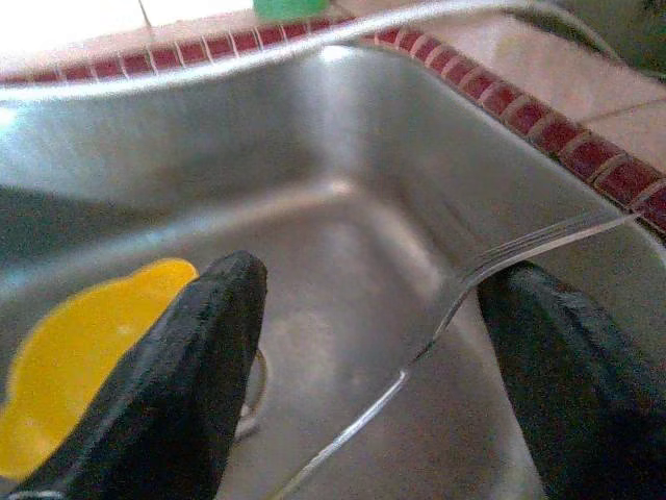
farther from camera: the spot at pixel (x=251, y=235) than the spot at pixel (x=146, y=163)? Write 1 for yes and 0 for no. 1
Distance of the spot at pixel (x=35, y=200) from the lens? 30.2 cm or so.
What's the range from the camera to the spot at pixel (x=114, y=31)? It's roughly 32.8 cm from the lens.
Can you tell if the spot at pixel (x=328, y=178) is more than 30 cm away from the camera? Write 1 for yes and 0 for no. 1
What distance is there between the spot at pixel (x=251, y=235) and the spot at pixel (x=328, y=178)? It's about 8.6 cm.
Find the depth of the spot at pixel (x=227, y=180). Its depth is about 35.3 cm.
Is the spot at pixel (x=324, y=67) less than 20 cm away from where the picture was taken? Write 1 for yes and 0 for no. 0
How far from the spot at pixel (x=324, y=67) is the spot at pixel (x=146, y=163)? Estimated: 15.3 cm.
